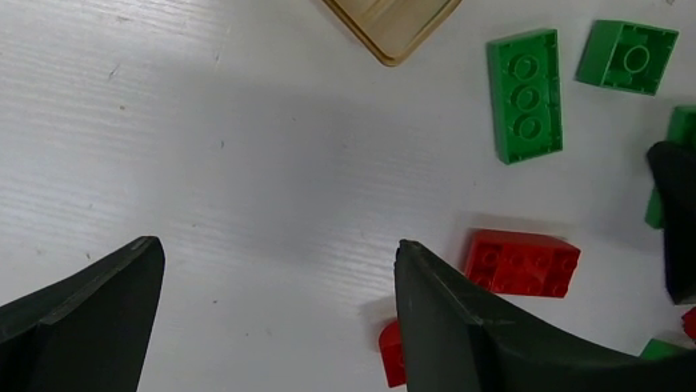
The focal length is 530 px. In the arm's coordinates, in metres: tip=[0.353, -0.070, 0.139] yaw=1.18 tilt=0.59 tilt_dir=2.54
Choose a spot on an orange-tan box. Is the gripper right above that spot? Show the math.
Orange-tan box: pixel (398, 16)
Going straight down, the gripper lands at: (248, 151)
Error right in the image ≈ 0.074 m
Error up in the image ≈ 0.066 m
Image right, in the arm's axes = (cos(yaw), sin(yaw)) = (cos(1.18), sin(1.18)) = (0.381, 0.925)
Image up, in the arm's axes = (-sin(yaw), cos(yaw)) = (-0.925, 0.381)
Move = error right * image right + error up * image up = 0.074 * (0.381, 0.925) + 0.066 * (-0.925, 0.381) = (-0.033, 0.094) m
New position = tip + move = (0.353, -0.070) + (-0.033, 0.094) = (0.320, 0.024) m
Distance to move = sqrt((-0.033)^2 + 0.094^2) = 0.100 m
Lined up (within 0.02 m)? 0.100 >= 0.02, so no
